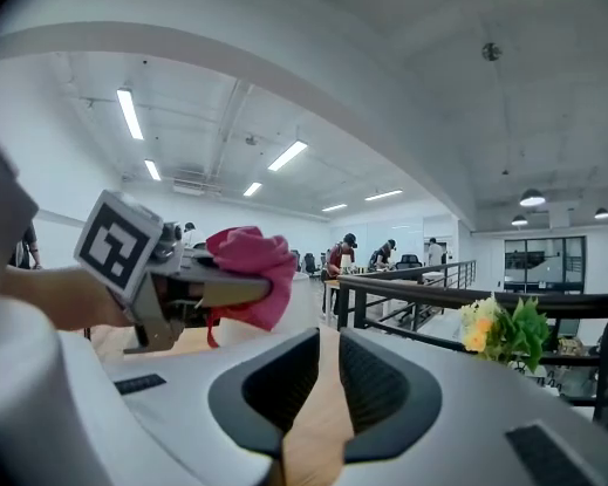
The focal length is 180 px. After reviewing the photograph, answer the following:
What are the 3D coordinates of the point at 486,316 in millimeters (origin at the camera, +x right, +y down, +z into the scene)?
(380, 165, 243)

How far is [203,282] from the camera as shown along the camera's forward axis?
0.484 ft

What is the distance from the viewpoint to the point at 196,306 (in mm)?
154

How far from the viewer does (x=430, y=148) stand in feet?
6.07

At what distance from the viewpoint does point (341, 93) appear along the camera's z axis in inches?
38.25

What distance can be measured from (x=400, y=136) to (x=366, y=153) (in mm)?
2536

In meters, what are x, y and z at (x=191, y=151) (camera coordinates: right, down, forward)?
(-2.749, -2.133, 3.667)

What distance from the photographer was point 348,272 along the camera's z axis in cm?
236.9

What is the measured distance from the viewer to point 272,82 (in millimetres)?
846

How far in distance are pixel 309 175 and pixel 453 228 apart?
4.29m

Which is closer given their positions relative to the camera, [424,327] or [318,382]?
[318,382]

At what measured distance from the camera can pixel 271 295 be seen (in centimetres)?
19.7

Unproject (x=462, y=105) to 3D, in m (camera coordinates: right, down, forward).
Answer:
(2.333, -2.115, 1.604)

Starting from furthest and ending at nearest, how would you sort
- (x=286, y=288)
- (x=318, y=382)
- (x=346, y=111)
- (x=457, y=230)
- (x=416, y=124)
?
(x=457, y=230), (x=416, y=124), (x=346, y=111), (x=318, y=382), (x=286, y=288)

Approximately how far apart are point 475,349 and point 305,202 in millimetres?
6159

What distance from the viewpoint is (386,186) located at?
16.052 ft

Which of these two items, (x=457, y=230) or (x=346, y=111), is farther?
(x=457, y=230)

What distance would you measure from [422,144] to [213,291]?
2.49m

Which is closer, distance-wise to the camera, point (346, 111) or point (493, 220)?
point (346, 111)

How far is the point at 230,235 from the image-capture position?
0.631 ft

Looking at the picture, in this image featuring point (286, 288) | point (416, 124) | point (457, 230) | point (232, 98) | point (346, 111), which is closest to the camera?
point (286, 288)

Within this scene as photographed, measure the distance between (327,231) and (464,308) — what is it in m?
6.59

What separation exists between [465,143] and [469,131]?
0.38 meters
